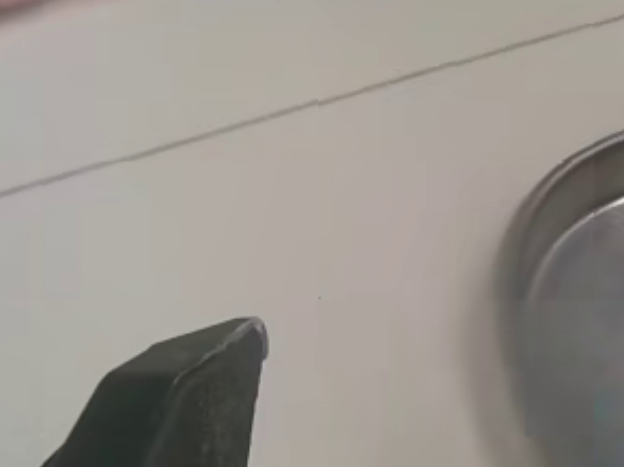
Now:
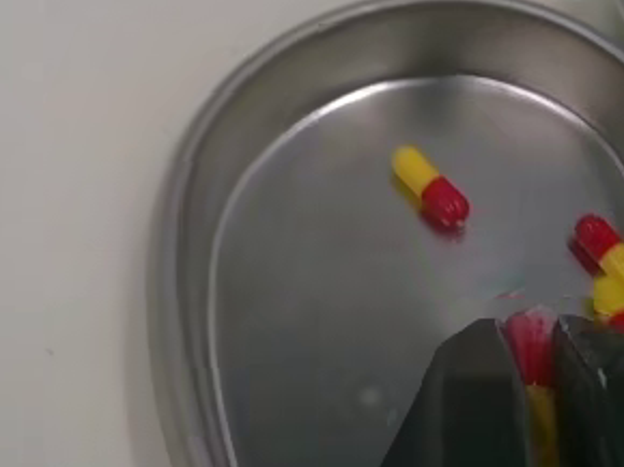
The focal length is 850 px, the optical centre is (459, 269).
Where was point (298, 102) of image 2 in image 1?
[577, 211]
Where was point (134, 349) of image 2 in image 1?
[480, 401]
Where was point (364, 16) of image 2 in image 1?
[620, 142]
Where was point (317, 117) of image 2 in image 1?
[591, 221]
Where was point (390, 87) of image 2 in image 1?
out of view
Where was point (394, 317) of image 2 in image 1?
out of view
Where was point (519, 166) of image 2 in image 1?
out of view
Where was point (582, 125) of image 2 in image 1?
out of view
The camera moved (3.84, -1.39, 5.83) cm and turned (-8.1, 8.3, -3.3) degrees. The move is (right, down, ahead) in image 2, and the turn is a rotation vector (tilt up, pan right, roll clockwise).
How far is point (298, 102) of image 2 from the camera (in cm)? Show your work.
Same point in image 1: (577, 211)
Lens distortion: small
With the camera's turn undone = (577, 211) rotated by (8.1, -8.3, 3.3) degrees = (461, 93)
Shift in x = 461 - 298 = 163 px
Pixels from centre = 461 - 459 = 2 px
Depth = (focal length * move right - pixels from centre * move ahead) / shift = (850 * 3.84 - 2 * 5.83) / 163 = (3264 - 11.66) / 163 = 3252.34 / 163 = 20.0 cm
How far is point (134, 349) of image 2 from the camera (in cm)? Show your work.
Same point in image 1: (480, 401)
Lens distortion: small
With the camera's turn undone = (480, 401) rotated by (8.1, -8.3, 3.3) degrees = (353, 278)
Shift in x = 353 - 134 = 219 px
Pixels from centre = 353 - 459 = -106 px
Depth = (focal length * move right - pixels from centre * move ahead) / shift = (850 * 3.84 - (-106) * 5.83) / 219 = (3264 - (-617.98)) / 219 = 3881.98 / 219 = 17.7 cm
